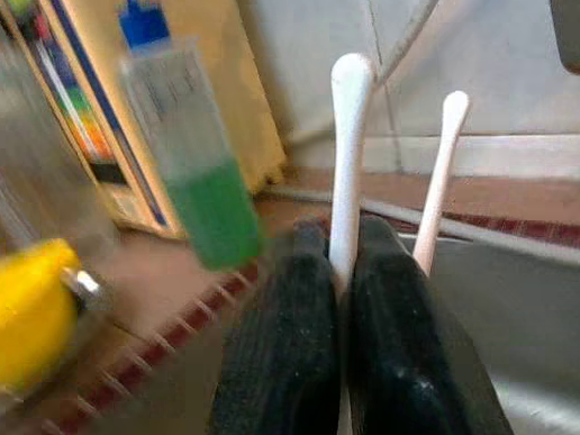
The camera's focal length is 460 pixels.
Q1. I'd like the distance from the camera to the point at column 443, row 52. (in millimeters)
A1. I'd estimate 340 mm.

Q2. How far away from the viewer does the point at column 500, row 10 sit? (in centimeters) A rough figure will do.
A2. Around 30 cm.

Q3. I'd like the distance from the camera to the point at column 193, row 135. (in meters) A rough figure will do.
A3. Roughly 0.31 m from the viewpoint.

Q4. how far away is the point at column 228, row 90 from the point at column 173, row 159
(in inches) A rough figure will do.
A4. Best guess: 5 in.

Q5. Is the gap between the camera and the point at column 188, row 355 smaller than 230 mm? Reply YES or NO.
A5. NO

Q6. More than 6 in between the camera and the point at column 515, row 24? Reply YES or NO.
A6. YES

